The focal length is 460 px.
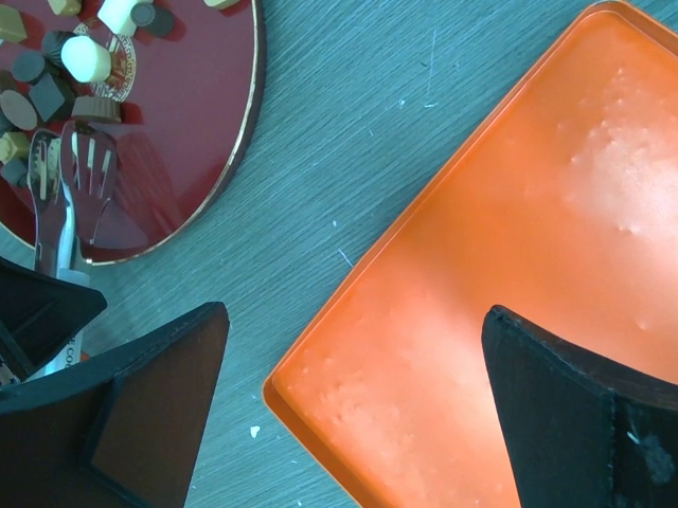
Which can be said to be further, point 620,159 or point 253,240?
point 253,240

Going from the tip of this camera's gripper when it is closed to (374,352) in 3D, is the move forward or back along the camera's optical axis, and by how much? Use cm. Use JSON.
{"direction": "forward", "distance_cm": 15.7}

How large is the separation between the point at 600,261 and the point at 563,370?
193 millimetres

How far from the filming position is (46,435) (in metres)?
0.066

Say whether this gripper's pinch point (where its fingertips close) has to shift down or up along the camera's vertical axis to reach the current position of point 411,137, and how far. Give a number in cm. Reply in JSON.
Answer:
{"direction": "up", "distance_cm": 9.2}

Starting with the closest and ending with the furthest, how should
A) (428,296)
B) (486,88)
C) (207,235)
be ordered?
(486,88), (428,296), (207,235)

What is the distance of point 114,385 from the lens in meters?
0.084

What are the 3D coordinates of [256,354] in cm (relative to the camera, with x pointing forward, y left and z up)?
(33.9, 6.0, -7.4)

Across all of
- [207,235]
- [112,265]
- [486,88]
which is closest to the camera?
[486,88]

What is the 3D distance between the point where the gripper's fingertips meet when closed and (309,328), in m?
0.169

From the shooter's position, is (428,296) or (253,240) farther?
(253,240)

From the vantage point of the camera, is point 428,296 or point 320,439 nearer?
point 428,296

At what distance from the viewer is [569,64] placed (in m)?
0.246

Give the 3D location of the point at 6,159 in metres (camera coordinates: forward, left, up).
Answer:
(0.380, 0.268, 0.077)

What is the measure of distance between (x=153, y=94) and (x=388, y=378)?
26.4 centimetres

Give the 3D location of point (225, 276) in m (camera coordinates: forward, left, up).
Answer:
(0.342, 0.083, -0.017)

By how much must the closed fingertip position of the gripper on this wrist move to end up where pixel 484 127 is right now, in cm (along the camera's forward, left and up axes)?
(11.3, -8.0, 9.3)

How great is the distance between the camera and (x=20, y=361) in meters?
0.236

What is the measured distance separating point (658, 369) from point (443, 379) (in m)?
0.122

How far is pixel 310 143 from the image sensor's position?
30.5 centimetres

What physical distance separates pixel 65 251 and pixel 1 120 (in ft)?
0.493

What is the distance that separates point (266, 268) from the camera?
329mm

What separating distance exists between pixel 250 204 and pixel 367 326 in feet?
0.387

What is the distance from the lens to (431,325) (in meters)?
0.290

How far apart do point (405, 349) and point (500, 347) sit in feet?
0.566

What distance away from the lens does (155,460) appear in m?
0.099

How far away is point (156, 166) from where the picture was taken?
347 millimetres
